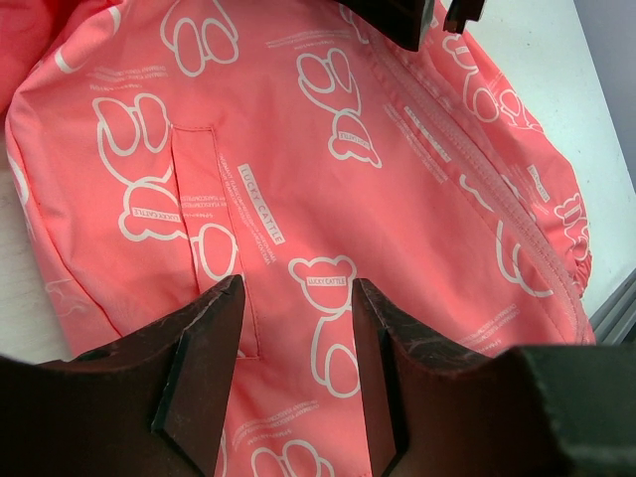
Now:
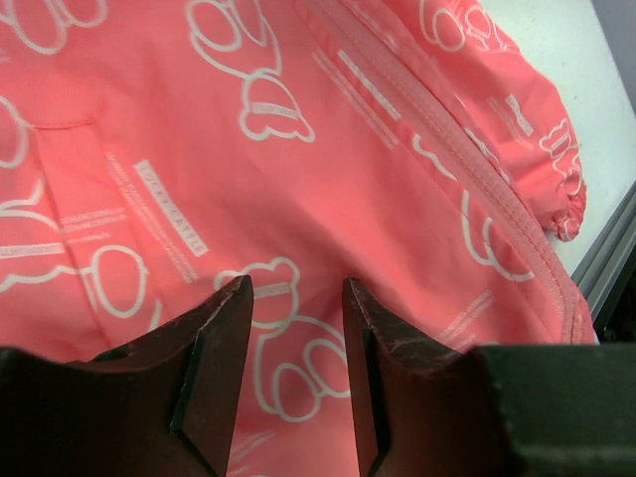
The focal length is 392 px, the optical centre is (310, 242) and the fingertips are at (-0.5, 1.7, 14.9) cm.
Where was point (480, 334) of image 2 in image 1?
[505, 339]
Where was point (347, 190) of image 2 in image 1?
[402, 207]
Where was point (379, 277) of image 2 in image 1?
[422, 282]
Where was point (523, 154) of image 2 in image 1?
[539, 216]
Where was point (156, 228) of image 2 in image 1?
[247, 217]
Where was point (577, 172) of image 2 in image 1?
[585, 241]
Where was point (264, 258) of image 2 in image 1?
[330, 254]
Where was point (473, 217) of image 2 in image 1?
[505, 242]
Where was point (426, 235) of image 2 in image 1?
[465, 252]
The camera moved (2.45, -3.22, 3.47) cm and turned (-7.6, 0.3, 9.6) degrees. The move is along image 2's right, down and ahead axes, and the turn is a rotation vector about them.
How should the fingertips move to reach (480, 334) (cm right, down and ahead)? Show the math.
In image 1: (505, 339)
Lens distortion: small
Corrected for the turn = (505, 339) rotated by (7.6, -0.3, -9.6) degrees = (508, 253)
Parallax in y = 253 - 334 = -81 px
Pixels from centre = 253 - 242 = 11 px
Depth = (focal length · move down - pixels from centre · move ahead) / parallax = (392 · (-3.22) - 11 · 3.47) / (-81) = (-1262.24 - 38.17) / (-81) = -1300.41 / (-81) = 16.1 cm
Right of the camera = (x - centre x) · depth / focal length = (480 - 310) · 16.1 / 392 = 7.0 cm
Down from the camera = (y - centre y) · depth / focal length = (334 - 242) · 16.1 / 392 = 3.8 cm
From the fingertips = (right, down, depth) - fingertips = (7.0, 3.8, 16.1) - (-0.5, 1.7, 14.9) = (7.5, 2.1, 1.2) cm
If I closed now, would that point be between the fingertips? no
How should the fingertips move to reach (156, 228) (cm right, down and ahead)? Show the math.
In image 1: (247, 217)
Lens distortion: small
Corrected for the turn = (247, 217) rotated by (7.6, -0.3, -9.6) degrees = (236, 176)
Parallax in x = 236 - 156 = 80 px
Pixels from centre = 236 - 310 = -74 px
Depth = (focal length · move right - pixels from centre · move ahead) / parallax = (392 · 2.45 - (-74) · 3.47) / 80 = (960.4 - (-256.78)) / 80 = 1217.18 / 80 = 15.2 cm
Right of the camera = (x - centre x) · depth / focal length = (156 - 310) · 15.2 / 392 = -6.0 cm
Down from the camera = (y - centre y) · depth / focal length = (228 - 242) · 15.2 / 392 = -0.5 cm
From the fingertips = (right, down, depth) - fingertips = (-6.0, -0.5, 15.2) - (-0.5, 1.7, 14.9) = (-5.5, -2.2, 0.3) cm
If I closed now, would that point be between the fingertips? no
